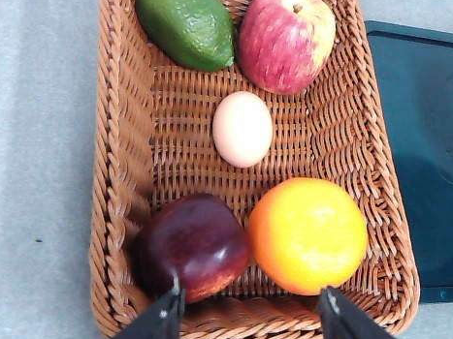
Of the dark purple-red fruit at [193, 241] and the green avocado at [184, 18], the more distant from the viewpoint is the green avocado.
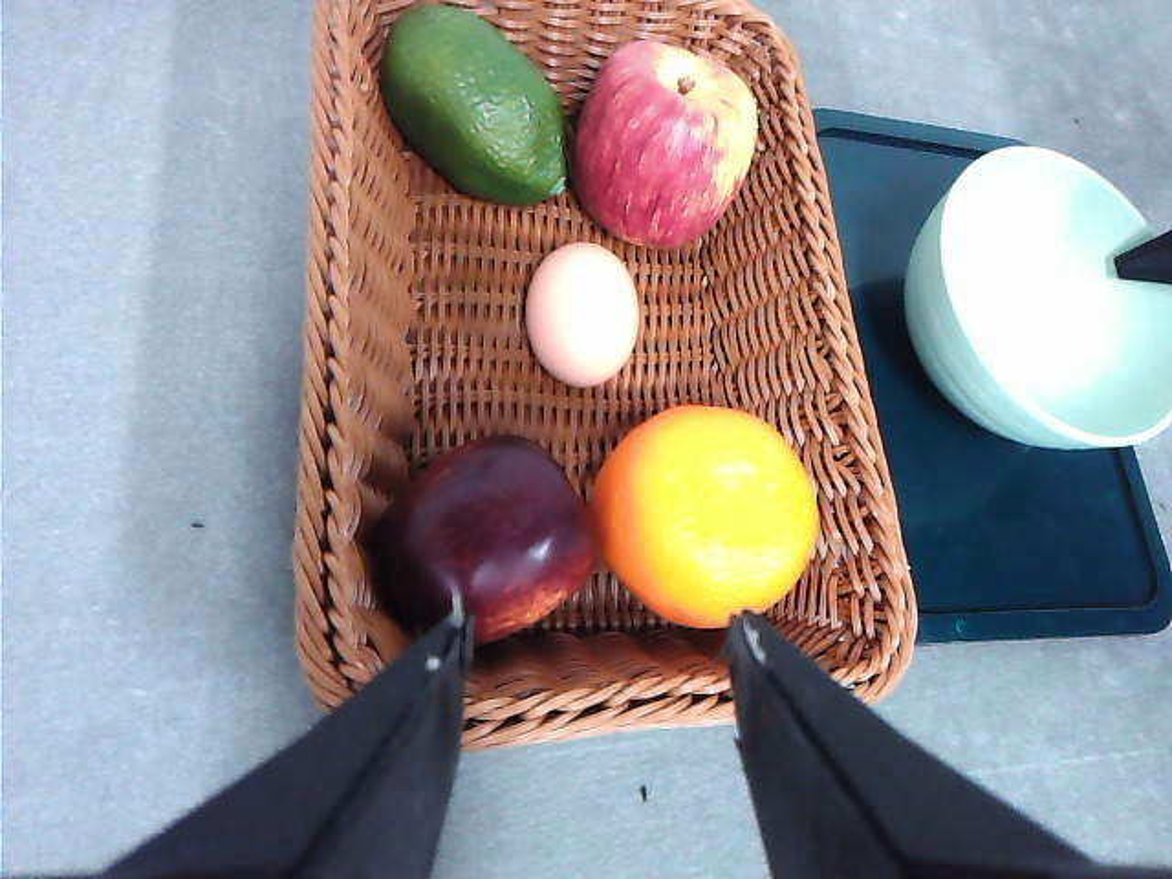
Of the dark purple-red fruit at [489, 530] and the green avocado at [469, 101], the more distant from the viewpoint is the green avocado.
